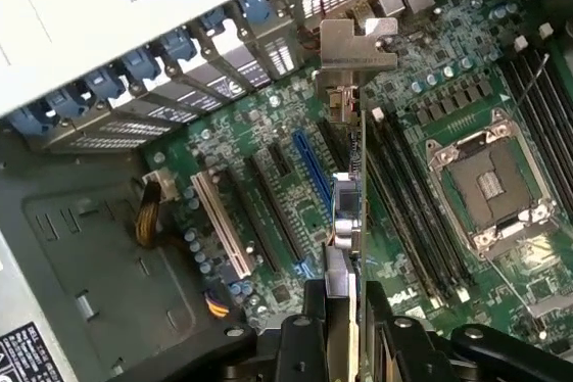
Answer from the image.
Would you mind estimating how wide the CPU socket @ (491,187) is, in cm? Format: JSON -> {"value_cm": 7.8}
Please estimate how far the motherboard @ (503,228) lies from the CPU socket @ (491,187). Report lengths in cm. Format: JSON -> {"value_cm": 3.2}
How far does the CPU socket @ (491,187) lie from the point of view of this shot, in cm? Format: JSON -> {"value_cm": 30.4}
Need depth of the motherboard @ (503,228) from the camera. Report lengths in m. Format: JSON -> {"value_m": 0.301}
